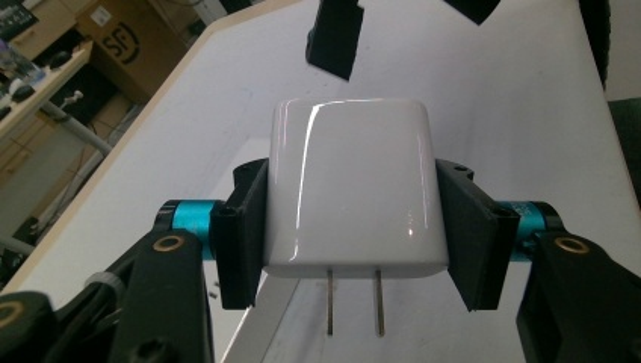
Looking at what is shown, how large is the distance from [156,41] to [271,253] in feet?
9.610

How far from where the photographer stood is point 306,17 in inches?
17.55

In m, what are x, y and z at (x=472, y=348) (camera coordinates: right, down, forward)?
(0.068, 0.075, 0.146)

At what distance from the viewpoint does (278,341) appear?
186mm

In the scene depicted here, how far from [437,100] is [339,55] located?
12.1 cm

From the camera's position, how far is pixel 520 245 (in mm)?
74

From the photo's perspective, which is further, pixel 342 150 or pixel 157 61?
pixel 157 61

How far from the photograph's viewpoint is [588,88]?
0.651ft

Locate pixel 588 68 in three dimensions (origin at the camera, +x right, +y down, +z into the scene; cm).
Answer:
(17.0, -7.2, 20.7)

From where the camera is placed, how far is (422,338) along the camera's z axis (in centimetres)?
15.7

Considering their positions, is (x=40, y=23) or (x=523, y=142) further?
(x=40, y=23)

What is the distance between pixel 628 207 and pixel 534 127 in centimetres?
6.6

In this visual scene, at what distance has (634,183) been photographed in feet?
0.526

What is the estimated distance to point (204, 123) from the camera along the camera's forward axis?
38.5 cm

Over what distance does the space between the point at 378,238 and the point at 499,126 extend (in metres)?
0.166

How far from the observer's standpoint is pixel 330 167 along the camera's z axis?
0.311ft

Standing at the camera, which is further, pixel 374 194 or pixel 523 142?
pixel 523 142

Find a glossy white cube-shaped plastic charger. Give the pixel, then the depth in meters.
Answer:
(348, 194), 0.092 meters
